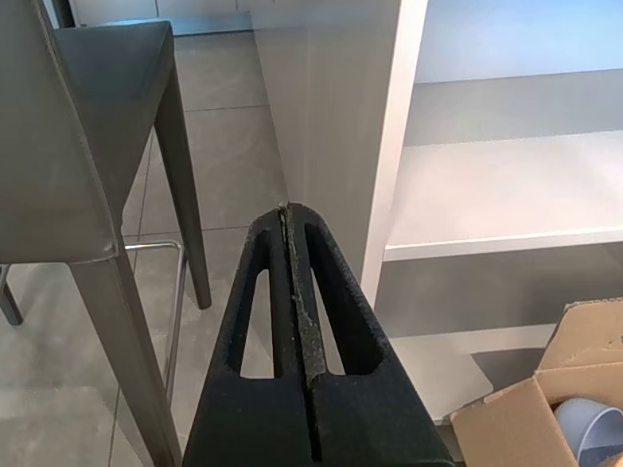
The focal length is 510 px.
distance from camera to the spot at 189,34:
203.0 cm.
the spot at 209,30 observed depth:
205.1 cm.
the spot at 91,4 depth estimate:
190.8 cm.
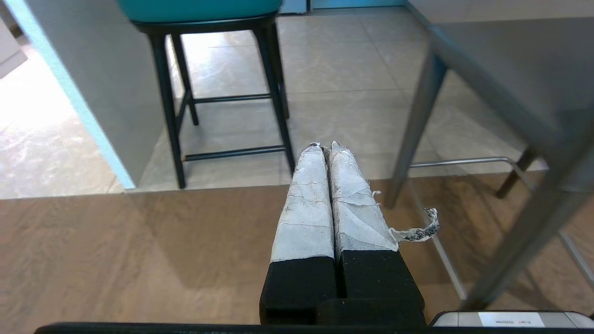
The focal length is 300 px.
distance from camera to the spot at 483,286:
51.1 cm.
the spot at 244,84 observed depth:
155.4 cm.
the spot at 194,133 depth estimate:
126.1 cm.
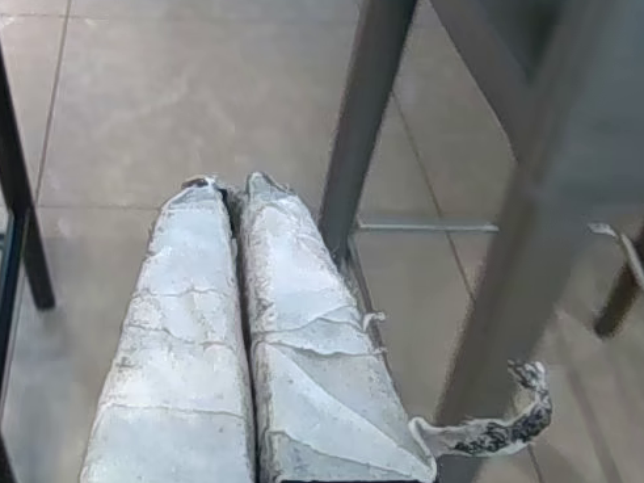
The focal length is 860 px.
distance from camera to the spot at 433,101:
155.3 cm.
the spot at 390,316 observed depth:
114.2 cm.
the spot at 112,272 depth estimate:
112.8 cm.
